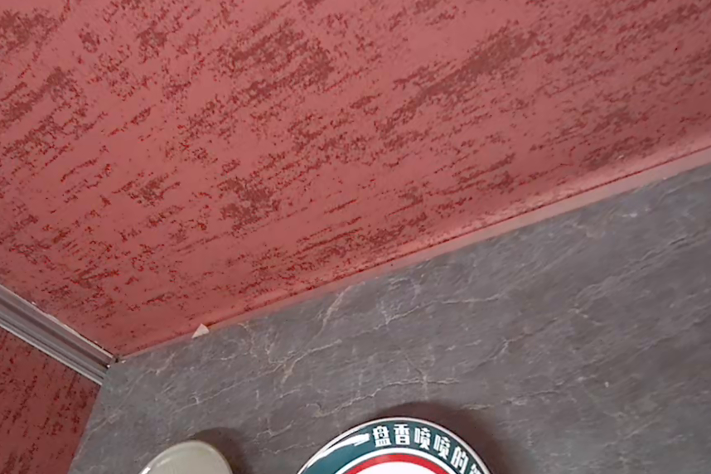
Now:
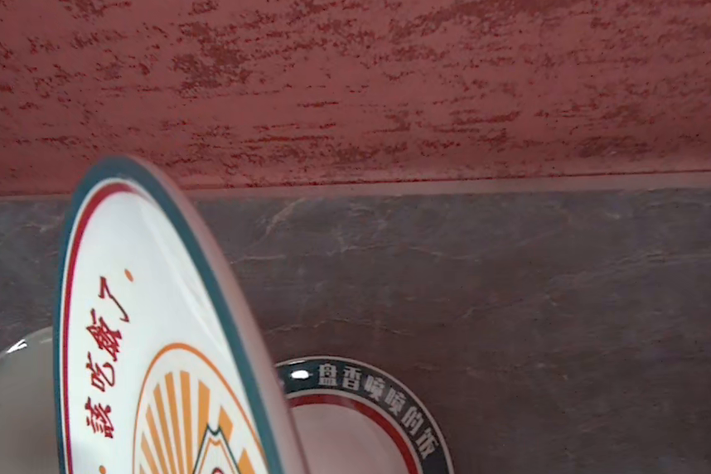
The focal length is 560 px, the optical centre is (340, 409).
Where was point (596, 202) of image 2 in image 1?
[611, 208]
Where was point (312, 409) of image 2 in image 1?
[374, 471]
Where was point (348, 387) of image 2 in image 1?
[400, 443]
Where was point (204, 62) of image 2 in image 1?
[243, 205]
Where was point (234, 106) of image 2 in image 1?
[276, 230]
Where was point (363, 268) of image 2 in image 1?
[406, 332]
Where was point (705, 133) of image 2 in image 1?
[706, 109]
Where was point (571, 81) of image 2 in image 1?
[549, 112]
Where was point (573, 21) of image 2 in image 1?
[529, 65]
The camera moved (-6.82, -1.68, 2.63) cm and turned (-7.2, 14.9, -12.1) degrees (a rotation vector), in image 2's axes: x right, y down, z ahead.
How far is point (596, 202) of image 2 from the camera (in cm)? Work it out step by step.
Match in image 1: (611, 208)
Lens distortion: small, but non-square pixels can throw off triangulation
Estimated depth ≈ 41.8 cm
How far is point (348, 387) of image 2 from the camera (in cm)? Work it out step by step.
Match in image 1: (400, 443)
Lens distortion: small
Corrected for the turn = (400, 443) rotated by (7.2, -14.9, 12.1) degrees = (253, 369)
Parallax in x = 253 − 348 = -95 px
Pixels from centre = 253 − 340 = -87 px
Depth = (focal length × move right − pixels from centre × move ahead) / parallax = (560 × (-6.82) − (-87) × 2.63) / (-95) = (-3819.2 − (-228.81)) / (-95) = -3590.39 / (-95) = 37.8 cm
